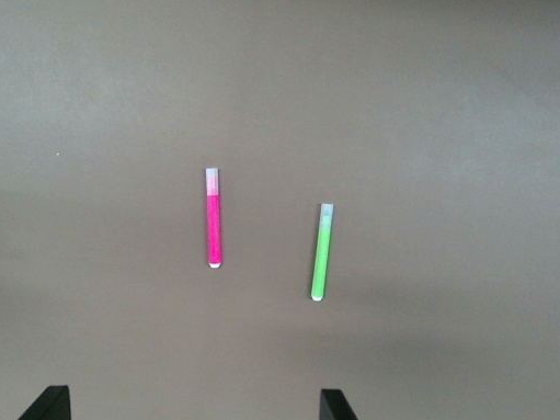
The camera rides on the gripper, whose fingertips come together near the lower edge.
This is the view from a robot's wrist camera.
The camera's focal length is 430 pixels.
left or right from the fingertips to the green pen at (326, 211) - right
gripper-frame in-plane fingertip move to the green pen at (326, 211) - right: 0.144 metres and up: 0.058 metres
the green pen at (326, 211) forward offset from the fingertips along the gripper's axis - 0.402 metres
